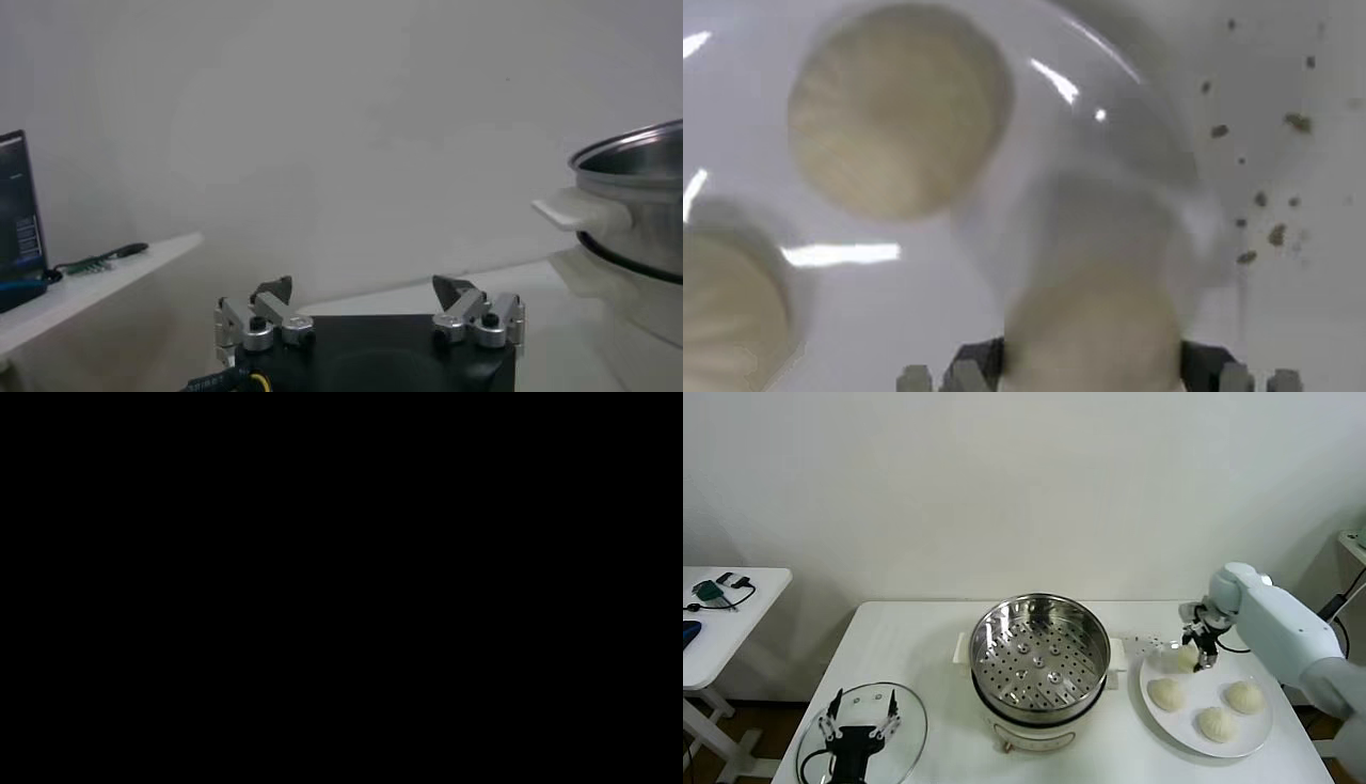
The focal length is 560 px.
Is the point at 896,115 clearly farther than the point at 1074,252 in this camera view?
No

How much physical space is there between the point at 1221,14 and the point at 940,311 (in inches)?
8.10

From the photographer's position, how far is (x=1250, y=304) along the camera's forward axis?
0.293 m

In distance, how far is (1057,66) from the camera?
0.838ft

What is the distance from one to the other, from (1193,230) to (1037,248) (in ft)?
0.265

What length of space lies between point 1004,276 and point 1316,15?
20.9 centimetres

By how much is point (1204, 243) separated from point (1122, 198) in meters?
0.053

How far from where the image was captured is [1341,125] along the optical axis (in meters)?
0.286

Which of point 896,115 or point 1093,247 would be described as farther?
point 1093,247

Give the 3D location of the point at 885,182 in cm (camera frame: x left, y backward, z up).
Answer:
(6.0, -24.7, 0.6)

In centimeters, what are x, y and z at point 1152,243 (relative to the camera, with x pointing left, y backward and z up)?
(-6.5, -27.5, -2.4)

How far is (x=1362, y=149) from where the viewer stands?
0.945 feet

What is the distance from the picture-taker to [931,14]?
249 millimetres

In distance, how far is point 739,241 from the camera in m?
0.267

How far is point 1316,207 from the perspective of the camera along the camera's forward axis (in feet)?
0.951

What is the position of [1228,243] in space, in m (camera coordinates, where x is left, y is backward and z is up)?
(-0.109, -0.288, -0.026)

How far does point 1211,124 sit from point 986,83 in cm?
11.7

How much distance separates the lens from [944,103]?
246 millimetres

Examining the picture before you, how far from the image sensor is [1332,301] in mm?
296

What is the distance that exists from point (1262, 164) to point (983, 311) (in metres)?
0.165

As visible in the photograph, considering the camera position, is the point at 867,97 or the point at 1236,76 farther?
the point at 1236,76
